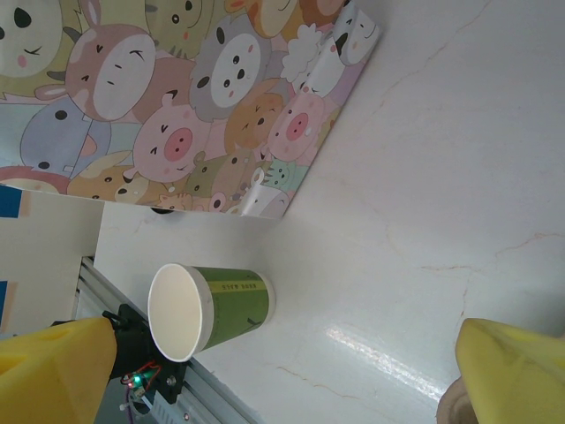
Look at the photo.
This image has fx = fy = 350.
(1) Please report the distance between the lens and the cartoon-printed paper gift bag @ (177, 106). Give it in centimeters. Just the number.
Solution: 22.7
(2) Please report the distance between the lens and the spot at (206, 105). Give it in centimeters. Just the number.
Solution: 23.6
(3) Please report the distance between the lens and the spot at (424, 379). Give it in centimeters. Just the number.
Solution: 27.3
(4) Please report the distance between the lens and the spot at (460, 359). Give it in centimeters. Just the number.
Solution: 9.3
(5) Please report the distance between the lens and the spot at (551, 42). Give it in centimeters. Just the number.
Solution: 23.8
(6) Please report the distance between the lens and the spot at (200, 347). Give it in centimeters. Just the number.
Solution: 29.8
